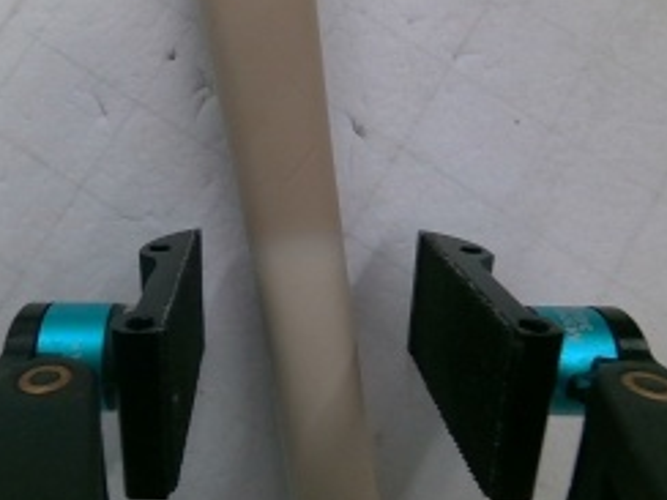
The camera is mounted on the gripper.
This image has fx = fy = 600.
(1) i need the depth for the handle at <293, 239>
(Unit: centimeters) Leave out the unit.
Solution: 8.6
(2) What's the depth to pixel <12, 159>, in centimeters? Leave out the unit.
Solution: 10.5
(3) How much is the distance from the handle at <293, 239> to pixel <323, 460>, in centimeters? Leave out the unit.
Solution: 3.2
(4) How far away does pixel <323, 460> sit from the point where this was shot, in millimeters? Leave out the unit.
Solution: 86
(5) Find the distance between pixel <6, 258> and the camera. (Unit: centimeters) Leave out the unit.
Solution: 10.3
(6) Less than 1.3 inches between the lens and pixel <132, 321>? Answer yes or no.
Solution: no
